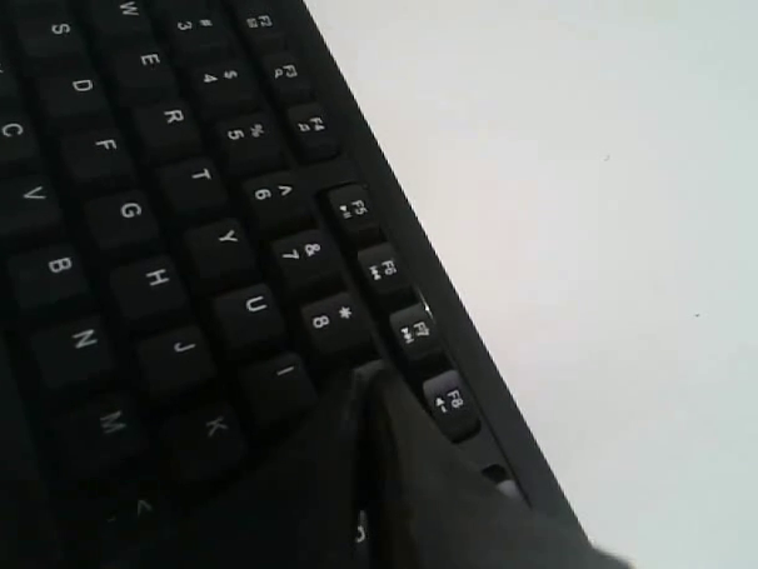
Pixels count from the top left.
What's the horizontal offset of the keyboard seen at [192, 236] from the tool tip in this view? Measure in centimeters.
Left by 4.2 centimeters
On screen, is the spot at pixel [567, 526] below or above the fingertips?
Below
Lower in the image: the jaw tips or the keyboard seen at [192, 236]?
The jaw tips
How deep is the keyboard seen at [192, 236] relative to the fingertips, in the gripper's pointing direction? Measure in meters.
0.047 meters
